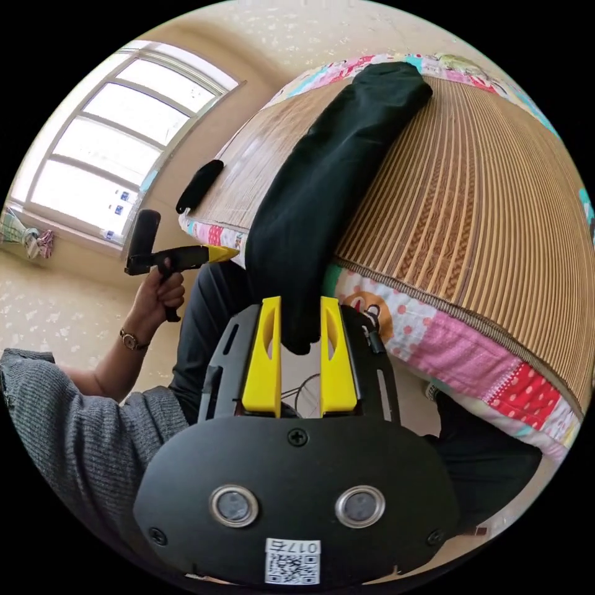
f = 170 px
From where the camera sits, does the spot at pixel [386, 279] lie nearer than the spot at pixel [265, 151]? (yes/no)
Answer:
Yes.
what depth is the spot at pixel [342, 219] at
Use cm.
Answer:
The range from the camera to the spot at pixel [342, 219] is 16.9 centimetres.
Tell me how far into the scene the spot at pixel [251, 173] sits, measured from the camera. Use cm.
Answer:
The camera sees the spot at pixel [251, 173] at a depth of 38.7 centimetres.
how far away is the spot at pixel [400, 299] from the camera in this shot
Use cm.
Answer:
The depth of the spot at pixel [400, 299] is 14.5 centimetres.
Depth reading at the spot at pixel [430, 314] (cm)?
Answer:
The spot at pixel [430, 314] has a depth from the camera of 12.6 centimetres.
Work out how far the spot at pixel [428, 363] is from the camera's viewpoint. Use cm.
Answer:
The camera's distance to the spot at pixel [428, 363] comes out to 12.7 centimetres.
